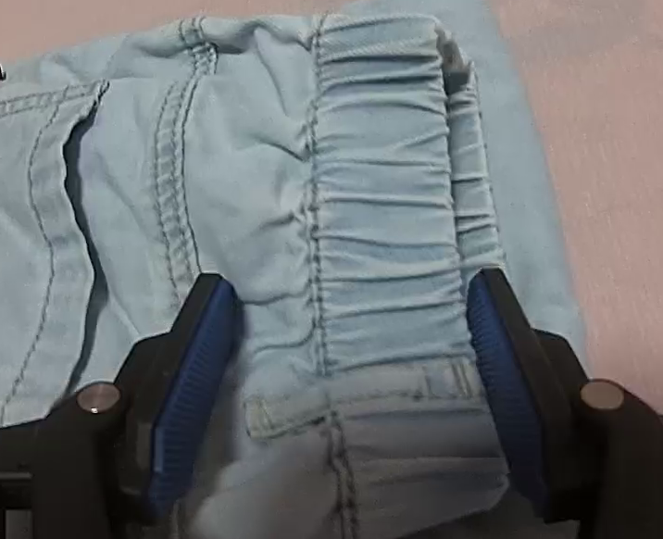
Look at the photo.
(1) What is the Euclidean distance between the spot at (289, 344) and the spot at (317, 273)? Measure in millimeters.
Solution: Straight line: 16 millimeters.
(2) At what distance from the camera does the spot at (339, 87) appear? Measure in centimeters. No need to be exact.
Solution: Roughly 13 centimeters.
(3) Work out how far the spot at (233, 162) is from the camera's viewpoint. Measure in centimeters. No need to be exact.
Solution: The depth is 13 centimeters.
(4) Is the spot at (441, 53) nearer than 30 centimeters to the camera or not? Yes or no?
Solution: Yes.
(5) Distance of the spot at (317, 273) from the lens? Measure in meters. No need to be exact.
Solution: I'd estimate 0.12 meters.
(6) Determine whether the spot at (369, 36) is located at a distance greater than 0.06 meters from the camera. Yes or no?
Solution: Yes.
